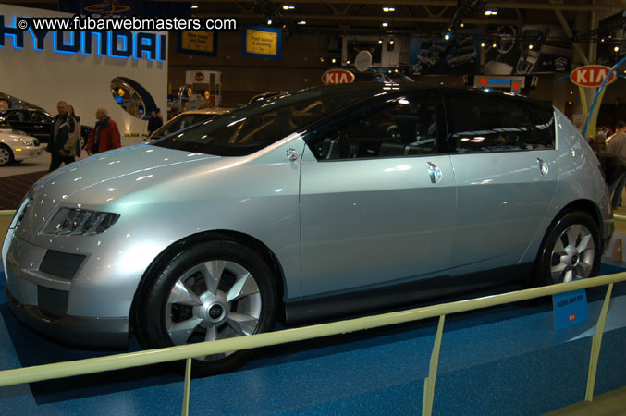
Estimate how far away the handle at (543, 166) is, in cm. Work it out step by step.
Edge pixels: (539, 158), (544, 176)
True size ≈ 12.7 cm
Size in pixels = sqrt((544 - 539)^2 + (176 - 158)^2) = 19 px
Focal length ≈ 630 px
Depth = focal length * true size / size in pixels = 630 * 12.7 / 19 = 421.1 cm
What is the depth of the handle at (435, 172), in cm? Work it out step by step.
Edge pixels: (431, 162), (435, 183)
True size ≈ 12.8 cm
Size in pixels = sqrt((435 - 431)^2 + (183 - 162)^2) = 21 px
Depth = focal length * true size / size in pixels = 630 * 12.8 / 21 = 384.0 cm
